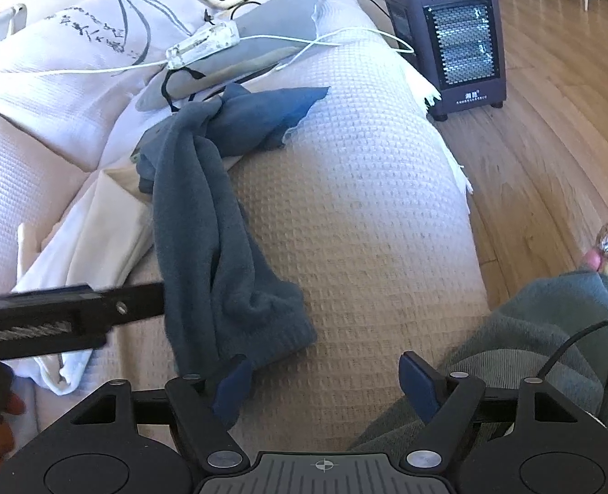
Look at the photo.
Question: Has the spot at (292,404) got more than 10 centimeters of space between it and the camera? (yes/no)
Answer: Yes.

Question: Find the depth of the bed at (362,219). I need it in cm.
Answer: 26.4 centimeters.

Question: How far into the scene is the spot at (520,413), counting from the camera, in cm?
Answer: 6.1 centimeters.

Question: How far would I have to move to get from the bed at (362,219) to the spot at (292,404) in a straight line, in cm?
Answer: 14.8 centimeters.

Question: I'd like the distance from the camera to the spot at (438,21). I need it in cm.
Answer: 64.9 centimeters.

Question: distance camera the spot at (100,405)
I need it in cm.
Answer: 7.2 centimeters.

